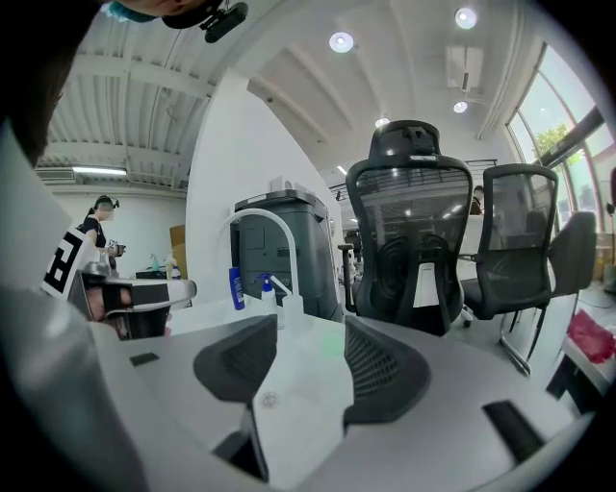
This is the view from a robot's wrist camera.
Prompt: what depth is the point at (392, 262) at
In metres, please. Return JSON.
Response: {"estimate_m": 0.520}

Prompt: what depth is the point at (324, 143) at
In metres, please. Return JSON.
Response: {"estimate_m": 5.454}

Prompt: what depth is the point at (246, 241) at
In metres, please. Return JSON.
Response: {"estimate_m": 0.856}

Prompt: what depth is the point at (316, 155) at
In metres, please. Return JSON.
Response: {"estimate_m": 5.903}

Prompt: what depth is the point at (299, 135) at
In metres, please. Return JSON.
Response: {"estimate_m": 5.000}

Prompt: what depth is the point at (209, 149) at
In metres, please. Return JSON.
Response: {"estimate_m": 0.713}

